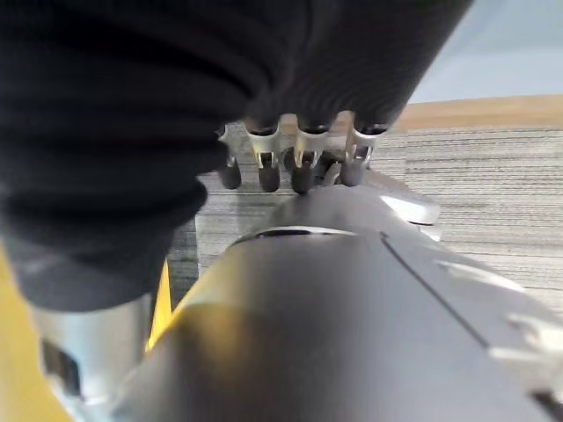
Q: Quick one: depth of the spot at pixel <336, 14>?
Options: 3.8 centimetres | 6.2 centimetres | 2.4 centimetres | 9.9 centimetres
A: 6.2 centimetres
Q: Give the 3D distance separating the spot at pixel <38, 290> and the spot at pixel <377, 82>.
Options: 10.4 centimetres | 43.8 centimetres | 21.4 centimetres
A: 10.4 centimetres
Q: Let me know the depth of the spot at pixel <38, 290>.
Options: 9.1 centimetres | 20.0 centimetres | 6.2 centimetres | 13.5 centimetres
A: 6.2 centimetres
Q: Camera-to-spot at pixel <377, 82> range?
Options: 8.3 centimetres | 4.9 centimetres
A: 8.3 centimetres
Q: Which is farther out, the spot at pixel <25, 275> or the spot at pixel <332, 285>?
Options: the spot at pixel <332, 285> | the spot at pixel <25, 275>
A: the spot at pixel <332, 285>
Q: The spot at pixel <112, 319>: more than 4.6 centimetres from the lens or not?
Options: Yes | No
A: Yes
